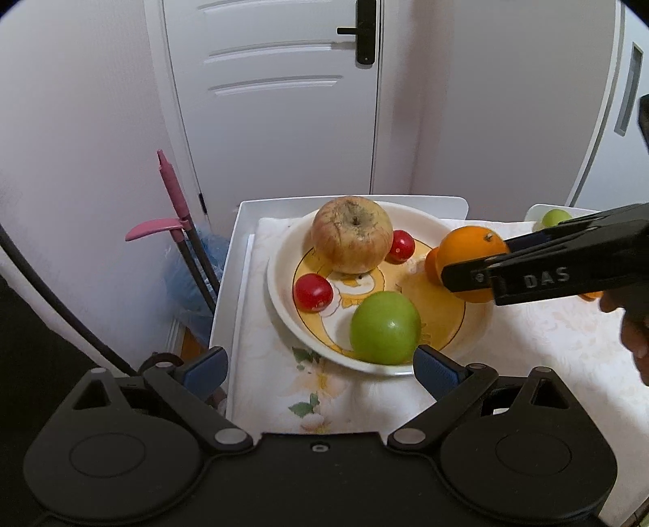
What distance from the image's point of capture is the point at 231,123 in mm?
1028

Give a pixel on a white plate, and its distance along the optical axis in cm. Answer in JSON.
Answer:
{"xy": [278, 284], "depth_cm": 24.8}

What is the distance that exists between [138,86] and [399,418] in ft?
3.70

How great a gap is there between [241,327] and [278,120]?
103.3 centimetres

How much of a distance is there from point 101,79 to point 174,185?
57.5cm

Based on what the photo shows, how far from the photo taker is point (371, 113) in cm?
103.5

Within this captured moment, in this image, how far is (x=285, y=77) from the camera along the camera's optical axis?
0.91m

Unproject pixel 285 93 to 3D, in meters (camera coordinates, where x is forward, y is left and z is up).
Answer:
(0.960, 0.129, 0.690)

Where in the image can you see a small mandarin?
[431, 264]

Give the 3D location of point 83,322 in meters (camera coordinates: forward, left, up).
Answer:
(0.548, 0.561, -0.100)

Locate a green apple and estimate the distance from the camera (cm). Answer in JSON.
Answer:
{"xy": [385, 328], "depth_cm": 19.5}

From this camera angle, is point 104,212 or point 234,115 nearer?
point 104,212

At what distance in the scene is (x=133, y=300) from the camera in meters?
0.80

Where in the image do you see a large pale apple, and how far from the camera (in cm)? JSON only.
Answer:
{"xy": [352, 234], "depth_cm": 24.5}

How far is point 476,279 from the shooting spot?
16.2cm

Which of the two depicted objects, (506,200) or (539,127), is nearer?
(539,127)

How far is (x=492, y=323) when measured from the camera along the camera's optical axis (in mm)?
254

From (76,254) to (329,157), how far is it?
0.99 m

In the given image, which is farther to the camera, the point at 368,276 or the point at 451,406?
the point at 368,276

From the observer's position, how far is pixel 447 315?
0.838 feet

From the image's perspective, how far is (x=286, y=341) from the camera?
0.24m
